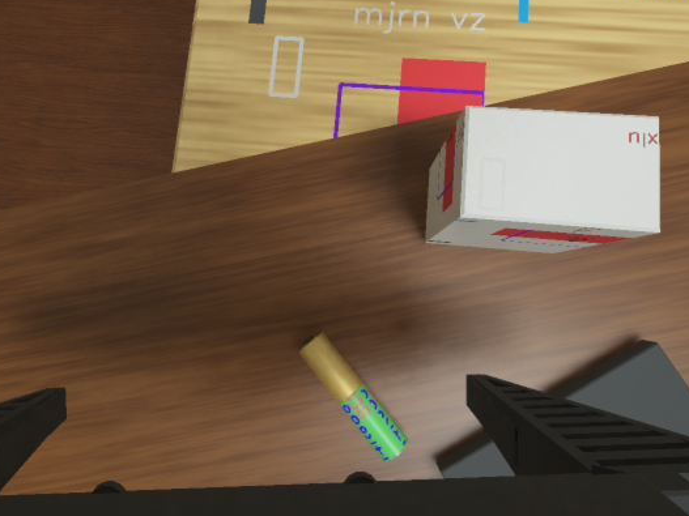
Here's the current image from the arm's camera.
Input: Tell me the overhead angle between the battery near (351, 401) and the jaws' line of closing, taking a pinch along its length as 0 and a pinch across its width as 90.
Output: About 52°.
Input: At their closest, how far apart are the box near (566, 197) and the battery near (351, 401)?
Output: About 47 millimeters.
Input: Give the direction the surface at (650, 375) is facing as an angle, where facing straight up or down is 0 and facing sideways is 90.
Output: About 0°.
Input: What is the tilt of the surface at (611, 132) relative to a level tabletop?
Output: About 0°.
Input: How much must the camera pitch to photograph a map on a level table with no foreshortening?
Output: About 4°.
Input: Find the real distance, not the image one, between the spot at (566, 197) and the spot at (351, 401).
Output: About 92 millimeters.
